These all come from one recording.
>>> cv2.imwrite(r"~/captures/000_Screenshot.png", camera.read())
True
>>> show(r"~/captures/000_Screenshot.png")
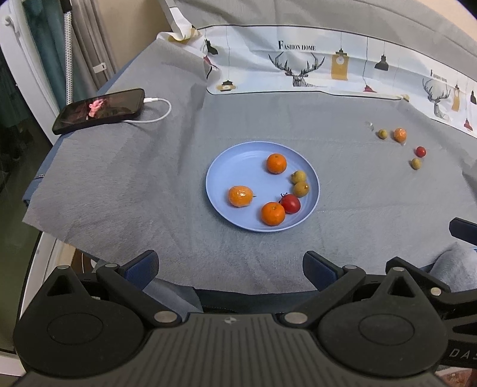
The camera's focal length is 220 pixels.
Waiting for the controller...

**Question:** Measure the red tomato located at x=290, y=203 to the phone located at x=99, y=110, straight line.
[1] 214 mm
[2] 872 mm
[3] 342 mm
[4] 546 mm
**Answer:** 3

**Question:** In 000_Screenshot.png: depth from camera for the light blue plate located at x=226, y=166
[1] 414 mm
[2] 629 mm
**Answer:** 1

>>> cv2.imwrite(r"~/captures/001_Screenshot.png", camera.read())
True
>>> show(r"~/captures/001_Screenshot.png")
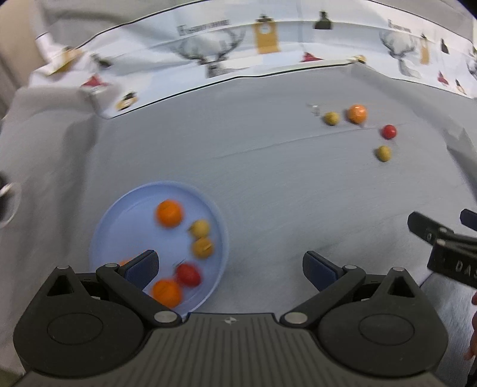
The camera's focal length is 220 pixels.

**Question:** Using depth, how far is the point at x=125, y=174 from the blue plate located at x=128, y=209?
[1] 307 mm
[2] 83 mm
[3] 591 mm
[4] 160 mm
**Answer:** 2

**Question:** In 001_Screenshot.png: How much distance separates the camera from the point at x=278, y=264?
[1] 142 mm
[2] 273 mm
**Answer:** 2

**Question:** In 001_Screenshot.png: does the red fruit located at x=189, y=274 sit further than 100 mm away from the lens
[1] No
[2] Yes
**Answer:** 2

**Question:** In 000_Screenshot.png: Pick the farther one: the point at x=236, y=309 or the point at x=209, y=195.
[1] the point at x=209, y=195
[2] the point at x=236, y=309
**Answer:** 1

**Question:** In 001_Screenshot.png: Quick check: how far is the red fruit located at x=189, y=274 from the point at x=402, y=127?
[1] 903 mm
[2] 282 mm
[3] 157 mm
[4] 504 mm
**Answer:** 4

